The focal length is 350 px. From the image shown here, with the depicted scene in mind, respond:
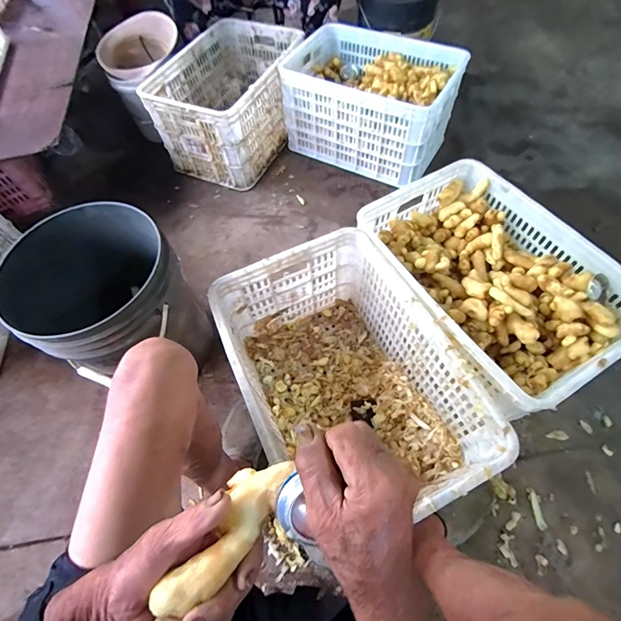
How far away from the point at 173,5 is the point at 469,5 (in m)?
1.70

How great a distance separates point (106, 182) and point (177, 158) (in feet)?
1.08

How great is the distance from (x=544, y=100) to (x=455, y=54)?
57.2 cm

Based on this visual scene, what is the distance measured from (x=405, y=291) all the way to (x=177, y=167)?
1063mm

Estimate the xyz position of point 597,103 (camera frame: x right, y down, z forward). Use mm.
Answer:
(1178, -851, 1421)

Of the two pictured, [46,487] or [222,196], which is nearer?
[46,487]

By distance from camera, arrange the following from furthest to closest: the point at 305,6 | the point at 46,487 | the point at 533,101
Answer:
the point at 533,101 → the point at 305,6 → the point at 46,487

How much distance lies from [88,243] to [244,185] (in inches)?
24.42

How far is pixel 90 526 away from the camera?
1.252 feet

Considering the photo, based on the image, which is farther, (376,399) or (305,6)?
(305,6)

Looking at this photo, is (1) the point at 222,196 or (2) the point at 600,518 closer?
(2) the point at 600,518

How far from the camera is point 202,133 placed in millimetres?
1102

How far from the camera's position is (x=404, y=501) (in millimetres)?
230

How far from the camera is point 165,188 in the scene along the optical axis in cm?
129.6

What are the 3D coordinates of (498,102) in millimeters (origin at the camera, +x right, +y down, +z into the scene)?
(757, -839, 1397)

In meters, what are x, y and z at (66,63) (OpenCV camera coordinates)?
(-0.812, -0.821, 1.151)

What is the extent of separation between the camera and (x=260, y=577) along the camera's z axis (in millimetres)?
692

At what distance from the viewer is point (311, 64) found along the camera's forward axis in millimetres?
1291

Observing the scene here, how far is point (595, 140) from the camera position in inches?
51.04

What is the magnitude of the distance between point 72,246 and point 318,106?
0.86 metres

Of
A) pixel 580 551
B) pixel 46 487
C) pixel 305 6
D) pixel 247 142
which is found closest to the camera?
pixel 580 551

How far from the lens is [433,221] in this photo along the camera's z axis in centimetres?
88.4

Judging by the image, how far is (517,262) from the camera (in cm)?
79.6
